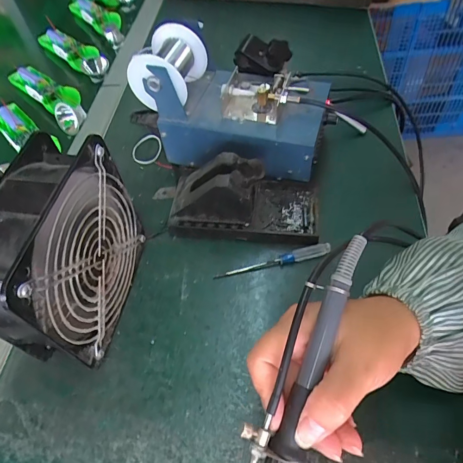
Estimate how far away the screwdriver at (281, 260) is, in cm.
37.0
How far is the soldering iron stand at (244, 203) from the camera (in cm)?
39.0
